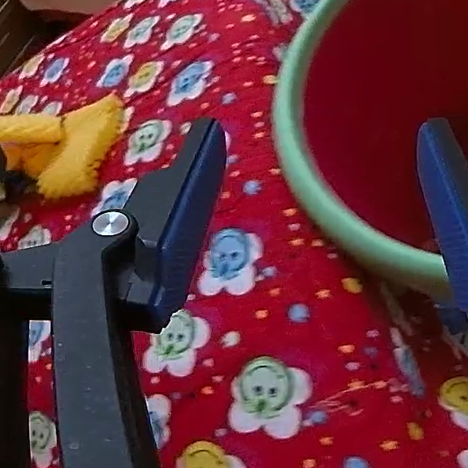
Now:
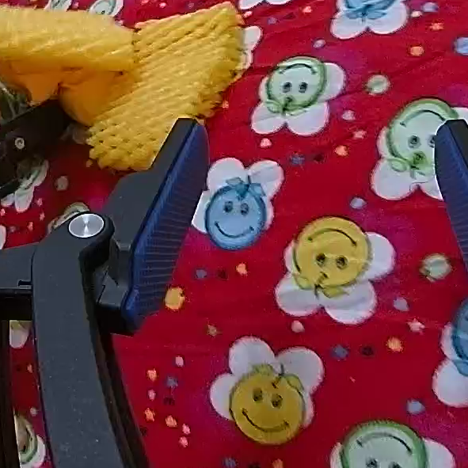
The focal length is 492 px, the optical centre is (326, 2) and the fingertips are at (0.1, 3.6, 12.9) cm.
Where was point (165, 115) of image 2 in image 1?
[76, 165]
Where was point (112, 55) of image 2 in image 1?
[49, 133]
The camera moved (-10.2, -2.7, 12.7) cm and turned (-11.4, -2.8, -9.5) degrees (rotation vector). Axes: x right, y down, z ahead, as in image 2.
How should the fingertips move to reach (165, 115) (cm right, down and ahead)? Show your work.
In image 1: (76, 165)
Lens distortion: too large to triangulate
Depth by eye ≈ 18.9 cm
Right of the camera ≈ -6.6 cm
Down from the camera ≈ 4.6 cm
Offset = (right, down, depth) - fingertips = (-6.6, 4.6, 18.9) - (0.1, 3.6, 12.9) = (-6.7, 1.0, 6.0) cm
Would the fingertips close on that exact spot? no
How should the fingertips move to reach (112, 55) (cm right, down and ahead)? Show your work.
In image 1: (49, 133)
Lens distortion: too large to triangulate
Depth by eye ≈ 20.8 cm
Right of the camera ≈ -9.7 cm
Down from the camera ≈ 2.4 cm
Offset = (right, down, depth) - fingertips = (-9.7, 2.4, 20.8) - (0.1, 3.6, 12.9) = (-9.8, -1.2, 7.9) cm
Would the fingertips close on that exact spot? no
